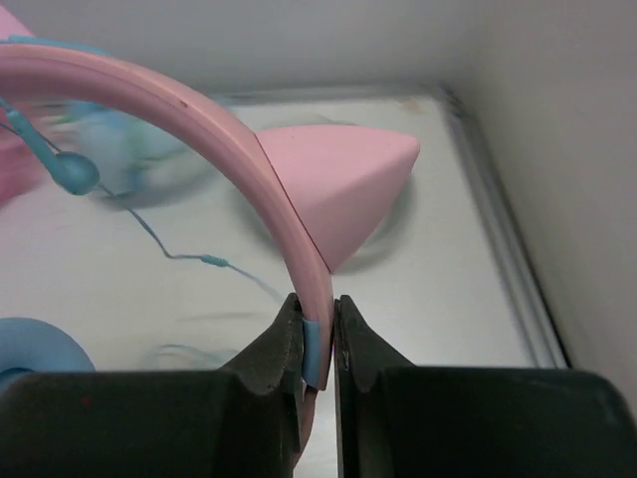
Operator: Depth estimate for the surface at <23, 157>, please. (Unit: centimeters)
Robot: 49.4
Operator: Estimate the distance between the camera and the surface at <113, 126>. (Unit: centimeters)
Robot: 42.0
Operator: Work out which of the surface at <155, 96> and the surface at <514, 186> is closer to the camera.
Robot: surface at <155, 96>
Operator: what's the real distance the surface at <23, 157> to the surface at <163, 345>
(Unit: centimeters)
Robot: 31.5
Operator: How far is the surface at <163, 345> from me, looking through this camera (centimeters)?
Robot: 41.1
